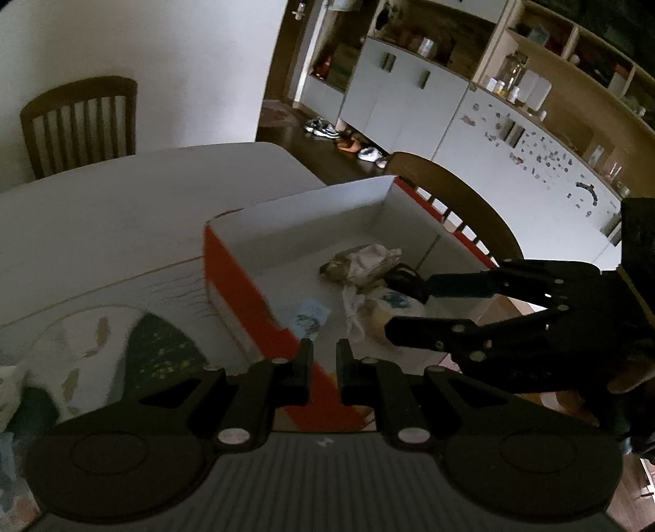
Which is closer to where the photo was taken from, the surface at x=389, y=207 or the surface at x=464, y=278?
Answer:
surface at x=464, y=278
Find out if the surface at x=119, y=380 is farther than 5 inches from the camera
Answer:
Yep.
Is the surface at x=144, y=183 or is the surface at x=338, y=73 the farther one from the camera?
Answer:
surface at x=338, y=73
